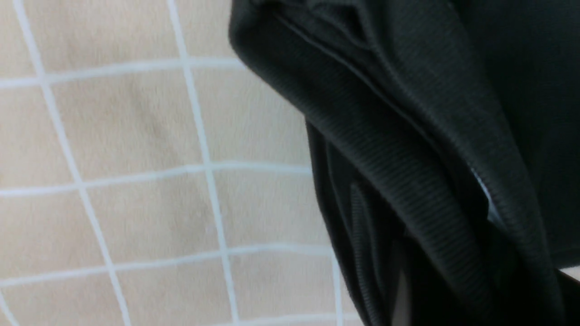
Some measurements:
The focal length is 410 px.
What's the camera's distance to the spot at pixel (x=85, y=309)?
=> 18.1 cm.
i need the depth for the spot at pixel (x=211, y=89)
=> 14.8 cm.
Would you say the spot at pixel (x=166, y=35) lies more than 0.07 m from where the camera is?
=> Yes.
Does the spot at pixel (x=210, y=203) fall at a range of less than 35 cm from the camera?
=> Yes.
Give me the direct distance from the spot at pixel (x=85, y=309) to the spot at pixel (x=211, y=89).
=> 11.4 cm.
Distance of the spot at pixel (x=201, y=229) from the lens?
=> 17.1 cm.
